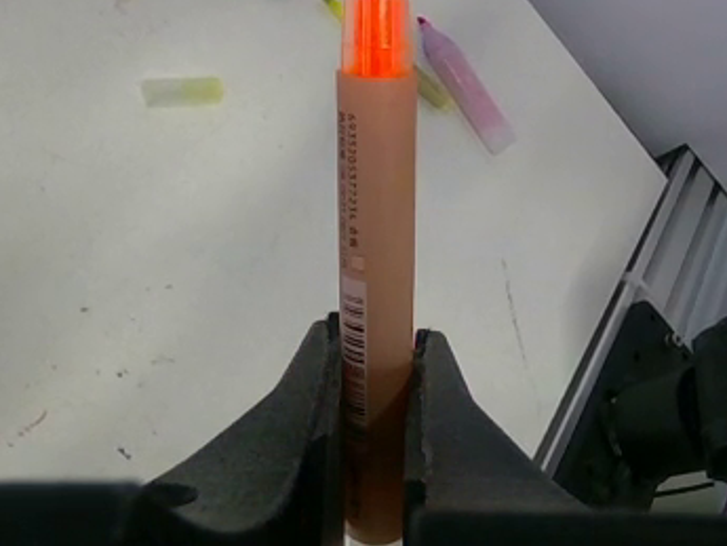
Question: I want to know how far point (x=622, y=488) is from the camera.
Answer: Point (x=622, y=488) sits about 19.6 inches away.

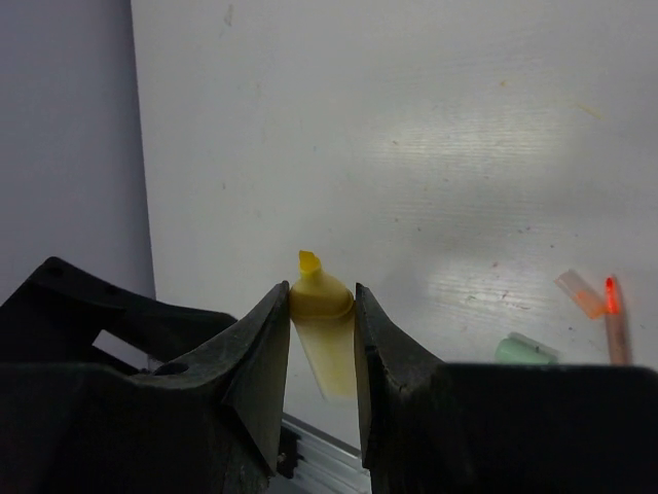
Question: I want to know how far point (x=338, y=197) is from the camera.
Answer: Point (x=338, y=197) sits about 17.6 inches away.

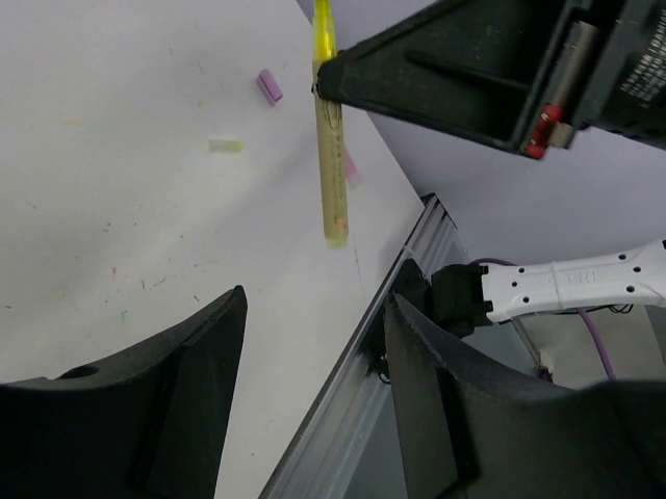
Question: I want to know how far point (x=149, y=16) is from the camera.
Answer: Point (x=149, y=16) sits about 17.4 inches away.

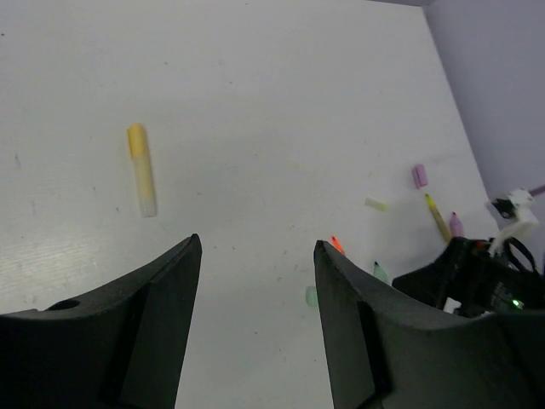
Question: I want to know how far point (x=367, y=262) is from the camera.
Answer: Point (x=367, y=262) sits about 21.3 inches away.

